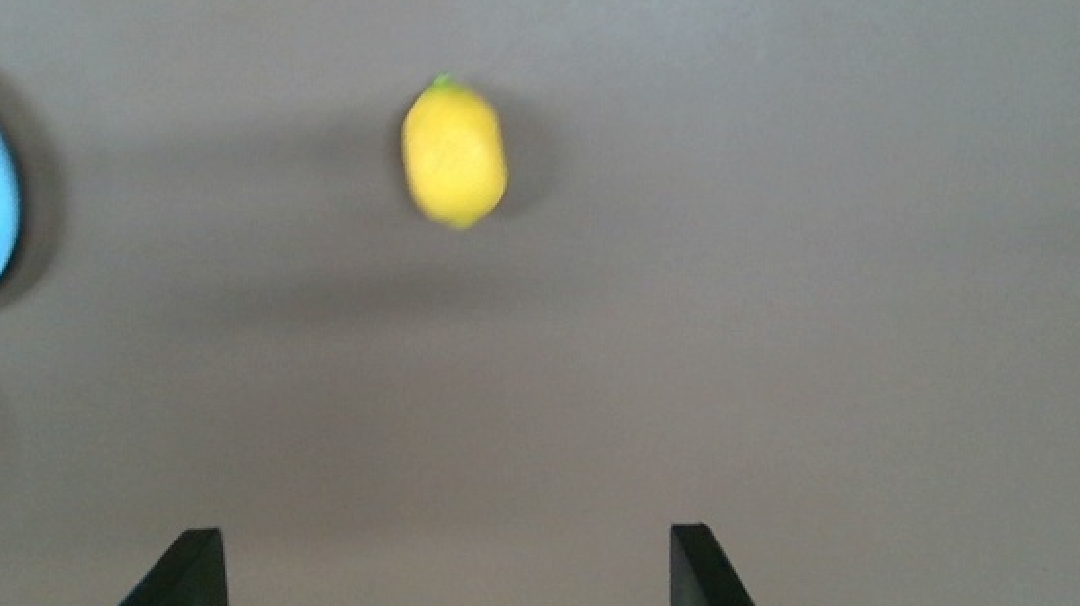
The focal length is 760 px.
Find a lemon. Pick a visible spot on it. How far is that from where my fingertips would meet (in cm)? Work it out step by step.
Where the fingertips would meet: at (450, 536), depth ~ 16.4 cm
Lemon: at (452, 145), depth ~ 45.0 cm
Ahead = object depth - fingertip depth = 45.0 - 16.4 = 28.6 cm
Right of the fingertips ~ -1.7 cm
Down from the fingertips ~ -12.8 cm
Straight-line distance = sqrt(ahead**2 + right**2 + down**2) = sqrt(28.6**2 + (-1.7)**2 + (-12.8)**2) = 31.4 cm
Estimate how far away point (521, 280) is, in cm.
52.9
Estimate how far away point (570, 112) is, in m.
0.50
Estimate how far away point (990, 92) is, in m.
0.49
